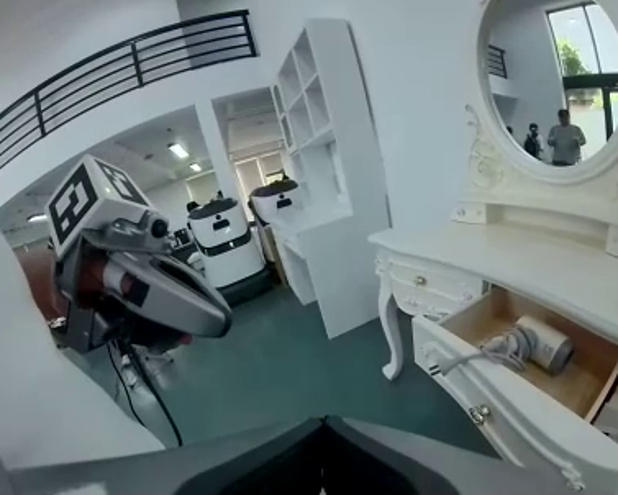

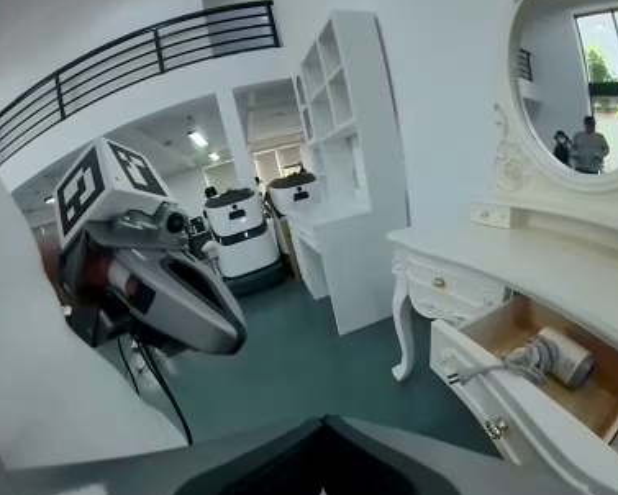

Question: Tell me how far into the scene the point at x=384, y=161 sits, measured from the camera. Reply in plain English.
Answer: Close to 1.4m.

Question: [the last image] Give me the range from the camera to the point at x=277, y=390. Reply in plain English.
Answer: About 1.2m.

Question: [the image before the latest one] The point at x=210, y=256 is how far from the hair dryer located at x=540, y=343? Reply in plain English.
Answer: approx 2.6m

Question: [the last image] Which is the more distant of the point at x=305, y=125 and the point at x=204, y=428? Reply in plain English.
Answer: I think the point at x=305, y=125.

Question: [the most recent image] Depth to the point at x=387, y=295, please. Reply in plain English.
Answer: Somewhere near 1.6m.

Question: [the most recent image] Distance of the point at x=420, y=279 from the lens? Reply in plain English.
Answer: 0.7m, roughly.

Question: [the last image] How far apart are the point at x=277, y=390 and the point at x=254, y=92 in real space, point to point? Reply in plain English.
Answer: Estimated: 3.9m.

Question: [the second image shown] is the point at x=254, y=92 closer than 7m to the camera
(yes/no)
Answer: Yes.

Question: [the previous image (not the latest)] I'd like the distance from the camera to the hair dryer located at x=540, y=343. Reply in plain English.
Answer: About 0.3m from the camera.

